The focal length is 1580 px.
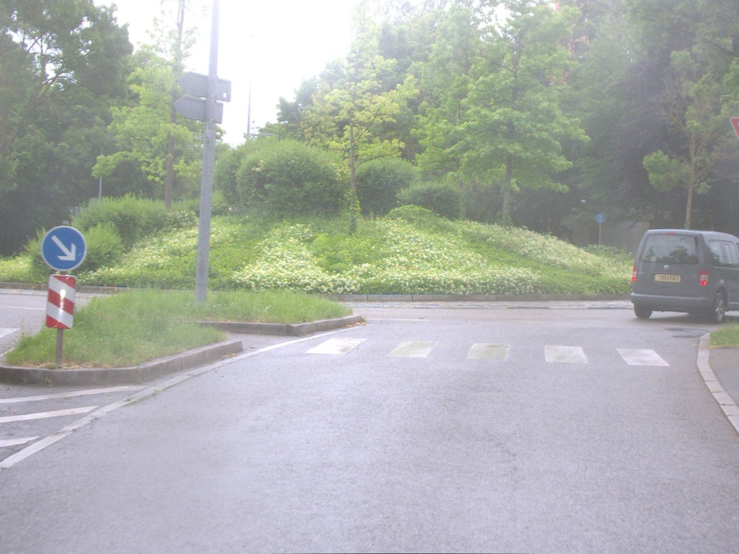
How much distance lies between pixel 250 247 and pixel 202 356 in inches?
856

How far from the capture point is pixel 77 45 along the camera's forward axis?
5940 centimetres

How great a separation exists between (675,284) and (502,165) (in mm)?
13246

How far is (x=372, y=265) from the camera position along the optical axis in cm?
3728

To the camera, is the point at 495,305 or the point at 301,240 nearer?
the point at 495,305

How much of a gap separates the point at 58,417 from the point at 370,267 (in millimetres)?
24279

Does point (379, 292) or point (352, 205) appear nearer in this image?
point (379, 292)

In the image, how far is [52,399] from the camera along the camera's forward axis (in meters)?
15.0

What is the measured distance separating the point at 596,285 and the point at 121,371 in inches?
935

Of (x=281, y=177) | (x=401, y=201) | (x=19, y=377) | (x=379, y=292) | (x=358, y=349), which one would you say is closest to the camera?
(x=19, y=377)

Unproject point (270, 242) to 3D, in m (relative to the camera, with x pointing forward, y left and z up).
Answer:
(39.55, 2.47, 0.86)

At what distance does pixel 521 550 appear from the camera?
8.16 m

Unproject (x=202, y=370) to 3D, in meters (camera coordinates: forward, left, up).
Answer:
(17.10, 1.80, -1.00)

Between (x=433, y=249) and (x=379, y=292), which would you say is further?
(x=433, y=249)

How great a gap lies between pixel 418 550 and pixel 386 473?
264 cm

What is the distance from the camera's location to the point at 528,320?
30.3 meters

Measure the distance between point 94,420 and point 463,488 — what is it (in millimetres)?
4103

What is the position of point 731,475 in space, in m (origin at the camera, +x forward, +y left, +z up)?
(10.88, -2.50, -1.36)

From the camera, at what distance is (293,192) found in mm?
41035

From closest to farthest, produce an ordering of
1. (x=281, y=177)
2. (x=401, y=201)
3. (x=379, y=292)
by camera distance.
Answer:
(x=379, y=292)
(x=281, y=177)
(x=401, y=201)

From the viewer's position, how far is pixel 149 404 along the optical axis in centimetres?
1492

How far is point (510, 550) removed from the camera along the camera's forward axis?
8207 mm

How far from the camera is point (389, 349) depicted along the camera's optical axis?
21.7m
